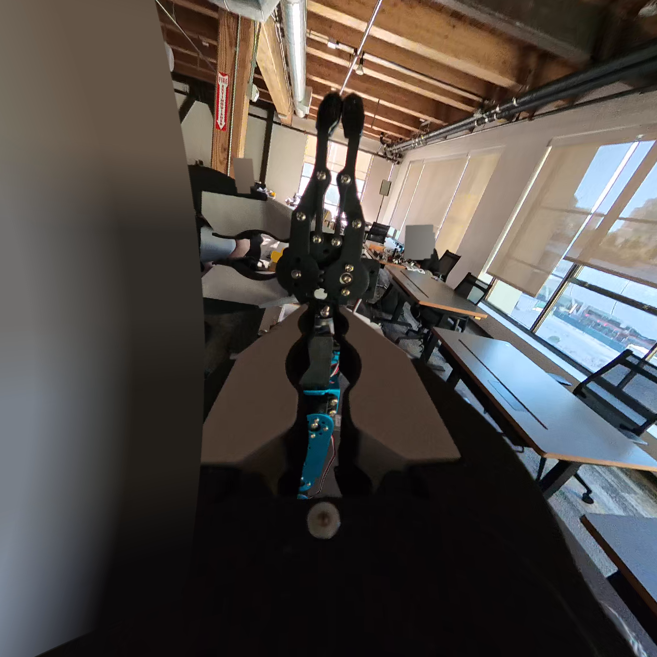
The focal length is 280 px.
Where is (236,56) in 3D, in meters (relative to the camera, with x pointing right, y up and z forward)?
(-0.860, 2.549, 2.581)

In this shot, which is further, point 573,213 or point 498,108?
point 498,108

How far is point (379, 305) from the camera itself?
4111mm

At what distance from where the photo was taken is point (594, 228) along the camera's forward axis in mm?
3312

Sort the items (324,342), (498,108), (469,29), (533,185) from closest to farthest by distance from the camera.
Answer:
1. (324,342)
2. (469,29)
3. (498,108)
4. (533,185)

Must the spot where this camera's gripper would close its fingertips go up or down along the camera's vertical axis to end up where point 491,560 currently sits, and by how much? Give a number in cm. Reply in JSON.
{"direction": "down", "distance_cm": 5.1}

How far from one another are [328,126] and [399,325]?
392.2 centimetres

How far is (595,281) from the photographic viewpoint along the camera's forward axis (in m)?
3.27

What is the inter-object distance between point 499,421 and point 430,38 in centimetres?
423.4

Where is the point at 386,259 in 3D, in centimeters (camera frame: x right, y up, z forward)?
(87.2, 103.7, 416.8)

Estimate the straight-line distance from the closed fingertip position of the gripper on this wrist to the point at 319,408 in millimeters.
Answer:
76

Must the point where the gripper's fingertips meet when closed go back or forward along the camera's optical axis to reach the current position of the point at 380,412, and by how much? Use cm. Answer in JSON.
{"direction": "back", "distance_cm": 7.7}

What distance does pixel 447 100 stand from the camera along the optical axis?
451.7 cm

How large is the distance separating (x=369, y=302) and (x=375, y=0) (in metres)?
3.48

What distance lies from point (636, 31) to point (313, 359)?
456.0 cm

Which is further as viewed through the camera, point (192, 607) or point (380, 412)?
point (380, 412)

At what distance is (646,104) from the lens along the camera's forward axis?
9.189 feet

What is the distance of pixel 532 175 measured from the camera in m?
4.10

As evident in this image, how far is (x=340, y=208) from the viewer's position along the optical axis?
0.466ft

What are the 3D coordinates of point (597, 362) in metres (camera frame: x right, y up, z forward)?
(3.046, -0.385, 3.115)

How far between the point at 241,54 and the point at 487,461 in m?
3.73

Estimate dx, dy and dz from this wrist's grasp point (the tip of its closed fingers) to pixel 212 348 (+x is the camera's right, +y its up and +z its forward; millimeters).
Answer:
(-785, -151, 1718)

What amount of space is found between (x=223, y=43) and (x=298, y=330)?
12.095 feet

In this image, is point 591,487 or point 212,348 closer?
point 212,348

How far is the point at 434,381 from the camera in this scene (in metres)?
0.09

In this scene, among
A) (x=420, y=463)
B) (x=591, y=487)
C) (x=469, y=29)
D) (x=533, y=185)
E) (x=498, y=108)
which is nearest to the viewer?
(x=420, y=463)

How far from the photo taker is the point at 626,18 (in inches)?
96.84
